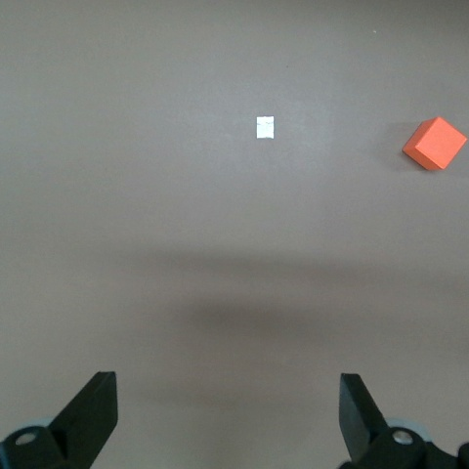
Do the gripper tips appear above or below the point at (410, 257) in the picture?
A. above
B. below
B. below
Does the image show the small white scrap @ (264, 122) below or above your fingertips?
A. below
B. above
B. above
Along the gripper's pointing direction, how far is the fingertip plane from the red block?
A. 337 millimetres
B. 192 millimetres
A. 337 millimetres
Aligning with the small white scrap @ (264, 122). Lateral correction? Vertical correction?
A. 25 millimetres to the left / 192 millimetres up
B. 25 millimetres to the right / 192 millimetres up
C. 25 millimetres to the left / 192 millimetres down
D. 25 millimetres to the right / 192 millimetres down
B. 25 millimetres to the right / 192 millimetres up
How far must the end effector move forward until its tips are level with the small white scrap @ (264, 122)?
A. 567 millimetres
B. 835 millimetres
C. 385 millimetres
C. 385 millimetres
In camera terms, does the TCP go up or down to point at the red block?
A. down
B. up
B. up
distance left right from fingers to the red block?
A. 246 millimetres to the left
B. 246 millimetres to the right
B. 246 millimetres to the right
